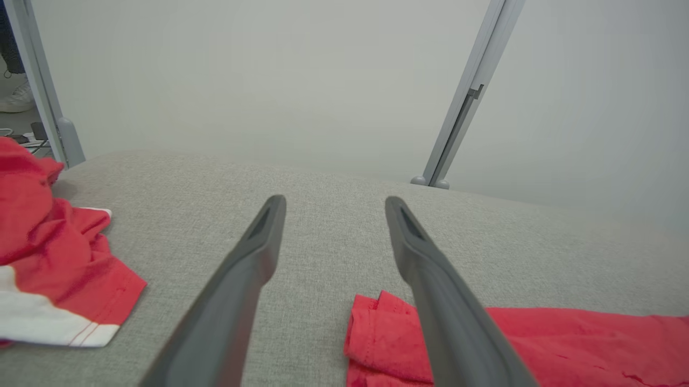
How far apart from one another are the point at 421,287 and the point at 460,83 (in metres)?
0.649

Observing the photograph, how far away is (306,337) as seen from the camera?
18.3 centimetres

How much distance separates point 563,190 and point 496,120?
0.331 meters

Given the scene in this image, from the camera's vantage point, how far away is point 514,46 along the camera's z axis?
56.1cm

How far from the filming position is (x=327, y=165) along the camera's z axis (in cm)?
71.9

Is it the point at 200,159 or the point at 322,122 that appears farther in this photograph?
the point at 322,122

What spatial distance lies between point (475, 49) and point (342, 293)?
60.1cm

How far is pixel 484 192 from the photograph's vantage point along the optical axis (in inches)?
29.92

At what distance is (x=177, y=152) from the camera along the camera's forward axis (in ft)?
1.334

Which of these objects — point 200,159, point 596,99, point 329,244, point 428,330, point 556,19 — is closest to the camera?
point 428,330

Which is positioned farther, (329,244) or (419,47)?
(419,47)

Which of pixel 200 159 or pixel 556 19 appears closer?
pixel 200 159

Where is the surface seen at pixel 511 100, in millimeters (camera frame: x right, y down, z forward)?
(405, -209, 621)

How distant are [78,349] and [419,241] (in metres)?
0.218

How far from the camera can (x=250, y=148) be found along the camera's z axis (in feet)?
2.291

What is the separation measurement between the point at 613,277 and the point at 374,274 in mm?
299

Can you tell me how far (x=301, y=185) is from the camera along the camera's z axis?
0.356 metres

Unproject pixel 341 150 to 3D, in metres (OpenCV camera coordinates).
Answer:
(-0.006, -0.095, 0.697)

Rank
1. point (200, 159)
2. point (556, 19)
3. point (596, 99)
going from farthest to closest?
point (596, 99), point (556, 19), point (200, 159)

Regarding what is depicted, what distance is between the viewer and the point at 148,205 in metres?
0.272

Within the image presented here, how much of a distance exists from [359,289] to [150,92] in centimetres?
70.5

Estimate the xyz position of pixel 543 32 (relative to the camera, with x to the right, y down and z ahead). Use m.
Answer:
(0.431, -0.334, 0.544)

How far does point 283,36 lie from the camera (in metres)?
0.562
